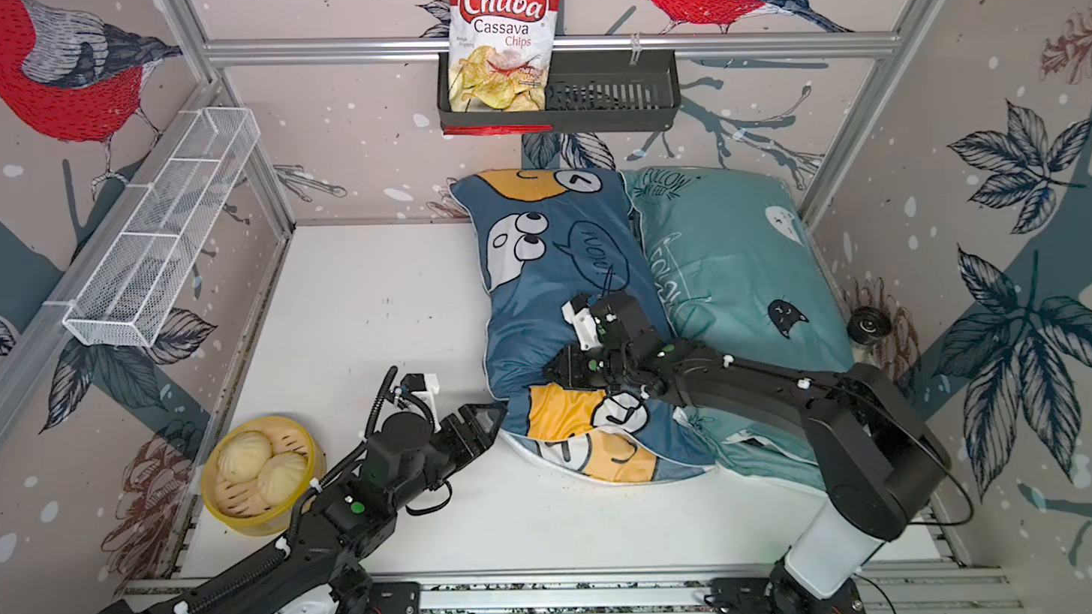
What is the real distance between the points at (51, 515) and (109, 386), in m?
0.17
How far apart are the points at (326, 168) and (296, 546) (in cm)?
81.5
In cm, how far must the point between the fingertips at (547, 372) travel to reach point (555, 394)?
4.5
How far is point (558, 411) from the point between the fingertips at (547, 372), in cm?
6.9
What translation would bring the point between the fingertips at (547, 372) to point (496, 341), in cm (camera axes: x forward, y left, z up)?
4.0, 8.5, 4.5
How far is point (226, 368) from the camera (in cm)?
104.9
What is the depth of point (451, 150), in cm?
114.8
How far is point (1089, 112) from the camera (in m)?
0.63
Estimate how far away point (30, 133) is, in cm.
64.9
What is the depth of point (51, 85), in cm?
68.0
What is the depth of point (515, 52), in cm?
87.2
